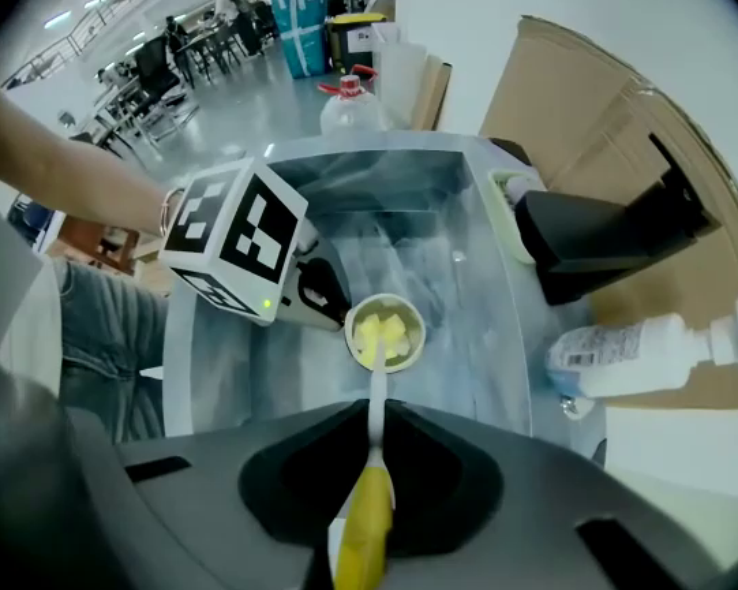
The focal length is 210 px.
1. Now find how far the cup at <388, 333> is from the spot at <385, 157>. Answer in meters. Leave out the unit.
0.240
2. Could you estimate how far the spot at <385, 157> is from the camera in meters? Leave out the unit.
0.258
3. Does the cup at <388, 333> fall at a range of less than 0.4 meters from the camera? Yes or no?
yes
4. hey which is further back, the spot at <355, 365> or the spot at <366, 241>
spot at <366, 241>
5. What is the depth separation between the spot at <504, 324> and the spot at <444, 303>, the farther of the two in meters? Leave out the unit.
0.121
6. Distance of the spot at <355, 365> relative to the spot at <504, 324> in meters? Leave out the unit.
0.204
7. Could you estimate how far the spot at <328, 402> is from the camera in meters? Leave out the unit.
0.273
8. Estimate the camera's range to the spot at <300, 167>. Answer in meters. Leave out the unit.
0.265
